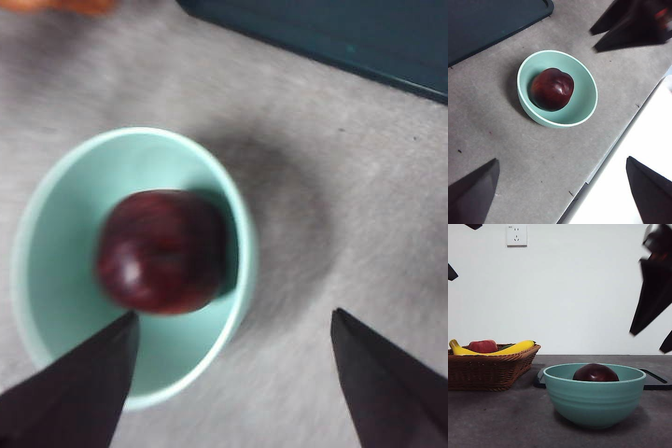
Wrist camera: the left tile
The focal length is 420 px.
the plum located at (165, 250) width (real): 6 centimetres
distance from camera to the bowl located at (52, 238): 20 centimetres
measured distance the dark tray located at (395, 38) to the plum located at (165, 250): 15 centimetres
